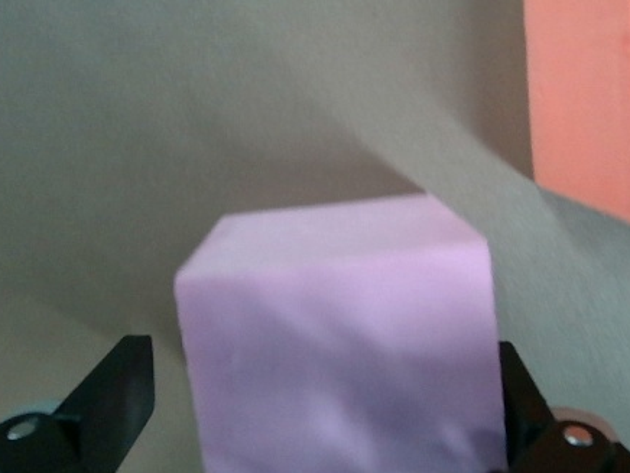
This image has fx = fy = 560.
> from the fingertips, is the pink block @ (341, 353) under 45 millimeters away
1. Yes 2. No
2
